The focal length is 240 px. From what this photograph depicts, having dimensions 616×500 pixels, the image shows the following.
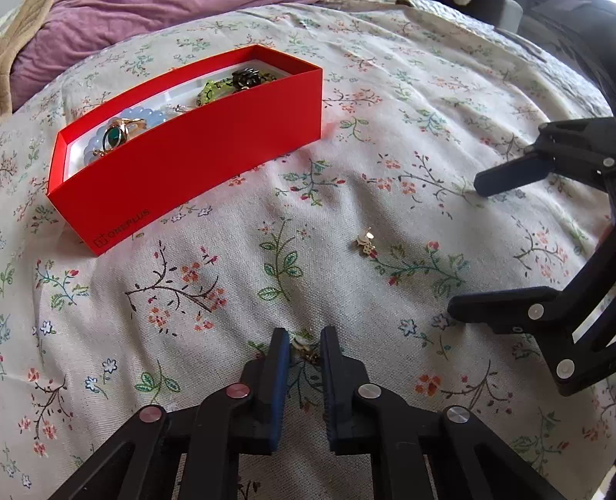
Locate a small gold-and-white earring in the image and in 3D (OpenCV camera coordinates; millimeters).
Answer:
(303, 348), at (-2, 39, 118)

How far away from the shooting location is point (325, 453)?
0.089 meters

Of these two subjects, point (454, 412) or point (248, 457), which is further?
point (248, 457)

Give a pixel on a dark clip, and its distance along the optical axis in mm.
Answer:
(246, 78), 168 mm

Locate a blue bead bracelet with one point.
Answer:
(154, 117)

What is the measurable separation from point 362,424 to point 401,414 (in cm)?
1.1

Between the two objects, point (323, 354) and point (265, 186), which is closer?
point (323, 354)

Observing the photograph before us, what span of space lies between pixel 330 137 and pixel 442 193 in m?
0.089

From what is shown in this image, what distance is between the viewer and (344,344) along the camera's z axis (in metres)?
0.119

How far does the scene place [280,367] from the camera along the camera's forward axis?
9.0 centimetres

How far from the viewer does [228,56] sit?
0.599 feet

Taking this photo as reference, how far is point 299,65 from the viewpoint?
0.540 feet

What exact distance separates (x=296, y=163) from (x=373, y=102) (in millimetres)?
109

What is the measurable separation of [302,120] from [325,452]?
18.7 centimetres

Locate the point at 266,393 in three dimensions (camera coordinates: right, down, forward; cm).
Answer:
(-1.3, 4.0, 7.7)

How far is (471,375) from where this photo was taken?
0.346 ft

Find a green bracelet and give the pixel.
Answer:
(216, 90)

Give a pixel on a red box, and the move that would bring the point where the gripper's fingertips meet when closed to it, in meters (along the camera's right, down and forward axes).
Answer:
(184,162), offset (-0.070, -0.090, 0.013)

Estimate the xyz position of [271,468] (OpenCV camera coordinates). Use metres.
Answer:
(-0.014, 0.081, 0.087)

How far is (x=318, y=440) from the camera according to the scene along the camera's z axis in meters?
0.093

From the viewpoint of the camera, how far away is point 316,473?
85 mm

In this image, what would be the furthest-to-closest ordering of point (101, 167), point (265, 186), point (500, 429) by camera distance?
point (265, 186) > point (101, 167) > point (500, 429)
